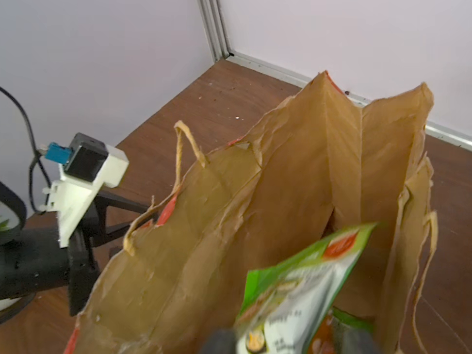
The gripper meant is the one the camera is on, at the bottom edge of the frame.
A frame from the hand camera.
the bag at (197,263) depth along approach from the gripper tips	133 millimeters
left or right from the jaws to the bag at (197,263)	left
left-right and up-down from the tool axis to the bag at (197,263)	left by 65 millimeters, down by 102 millimeters
